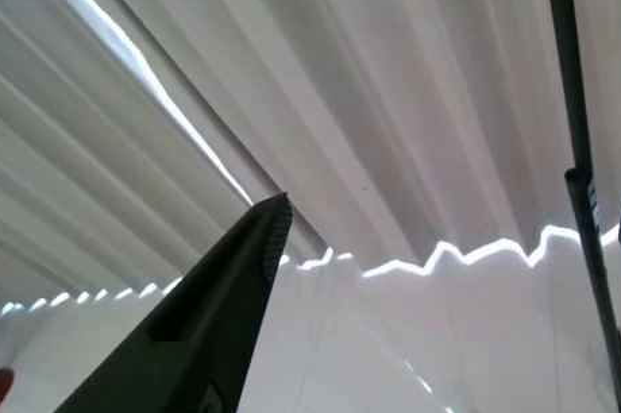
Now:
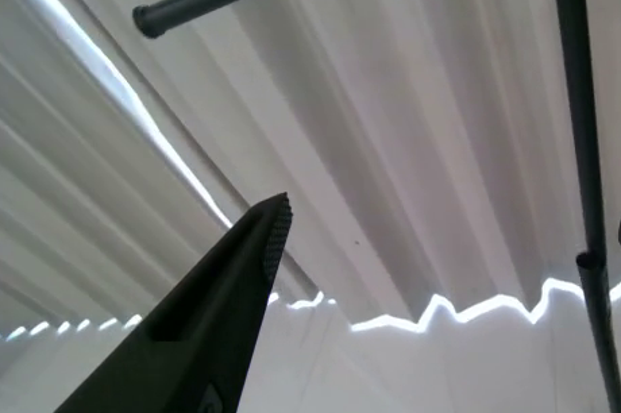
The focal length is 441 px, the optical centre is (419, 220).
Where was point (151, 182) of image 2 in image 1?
[161, 147]
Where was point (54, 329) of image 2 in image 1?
[74, 300]
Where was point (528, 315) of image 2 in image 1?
[527, 259]
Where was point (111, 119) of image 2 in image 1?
[119, 85]
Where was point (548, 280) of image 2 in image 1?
[547, 227]
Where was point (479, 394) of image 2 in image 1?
[484, 334]
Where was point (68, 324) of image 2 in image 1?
[86, 294]
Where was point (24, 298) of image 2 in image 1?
[44, 270]
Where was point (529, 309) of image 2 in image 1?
[528, 254]
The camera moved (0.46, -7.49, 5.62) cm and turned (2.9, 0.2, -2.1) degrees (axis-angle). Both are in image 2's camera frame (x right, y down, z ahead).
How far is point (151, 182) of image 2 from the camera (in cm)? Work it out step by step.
In image 1: (161, 147)
Lens distortion: small
Without the rotation = (161, 147) rotated by (-2.9, -0.2, 2.1) degrees = (163, 160)
Shift in y = 160 - 182 = -22 px
Pixels from centre = 160 - 220 = -60 px
Depth = (focal length * move down - pixels from centre * move ahead) / shift = (441 * (-7.49) - (-60) * 5.62) / (-22) = (-3303.09 - (-337.2)) / (-22) = -2965.89 / (-22) = 134.8 cm
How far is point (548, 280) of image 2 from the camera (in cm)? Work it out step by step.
In image 1: (547, 227)
Lens distortion: small
Without the rotation = (547, 227) rotated by (-2.9, -0.2, 2.1) degrees = (545, 254)
Shift in y = 254 - 280 = -26 px
Pixels from centre = 254 - 220 = 34 px
Depth = (focal length * move down - pixels from centre * move ahead) / shift = (441 * (-7.49) - 34 * 5.62) / (-26) = (-3303.09 - 191.08) / (-26) = -3494.17 / (-26) = 134.4 cm
